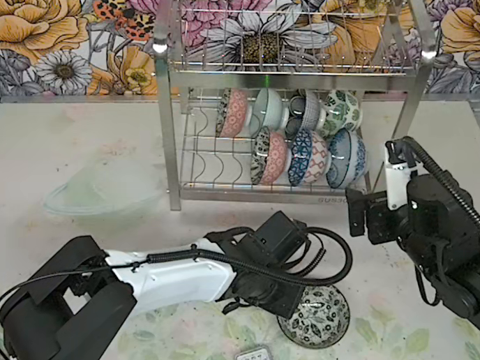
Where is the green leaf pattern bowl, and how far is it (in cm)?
(338, 110), 113.7 cm
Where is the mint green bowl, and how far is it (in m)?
(268, 110), 1.047 m
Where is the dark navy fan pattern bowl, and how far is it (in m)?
(304, 109), 1.048 m
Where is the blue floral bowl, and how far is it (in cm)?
(348, 157), 97.3 cm
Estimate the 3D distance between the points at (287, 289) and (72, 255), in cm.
39.5
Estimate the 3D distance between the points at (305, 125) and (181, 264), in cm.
53.8
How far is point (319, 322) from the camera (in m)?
0.887
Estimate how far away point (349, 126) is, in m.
1.059
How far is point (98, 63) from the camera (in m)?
1.189
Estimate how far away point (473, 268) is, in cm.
57.4
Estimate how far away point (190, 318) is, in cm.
89.7
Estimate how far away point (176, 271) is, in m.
0.573
